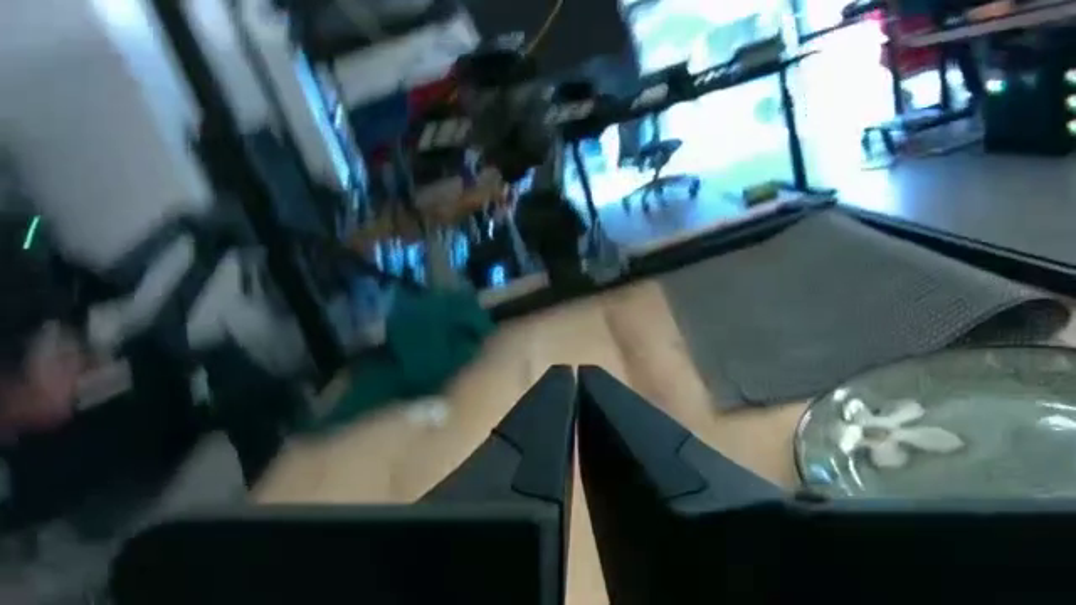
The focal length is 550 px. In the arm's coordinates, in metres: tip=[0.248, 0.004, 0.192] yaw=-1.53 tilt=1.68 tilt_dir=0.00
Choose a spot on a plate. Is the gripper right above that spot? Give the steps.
Plate: at (940, 439)
Going straight down, the gripper lands: below the image
Gap right in the image ≈ 0.174 m
Gap up in the image ≈ 0.184 m
Image right, in the arm's axes = (cos(yaw), sin(yaw)) = (cos(-1.53), sin(-1.53)) = (0.041, -0.999)
Image up, in the arm's axes = (-sin(yaw), cos(yaw)) = (0.999, 0.041)
Move = gap right · image right + gap up · image up = 0.174 · (0.041, -0.999) + 0.184 · (0.999, 0.041) = (0.191, -0.166) m
Target = tip + move = (0.248, 0.004) + (0.191, -0.166) = (0.439, -0.162) m
Distance to move = √(0.191² + (-0.166)²) = 0.253 m
Lined up (within 0.02 m)? 0.253 ≥ 0.02, so no
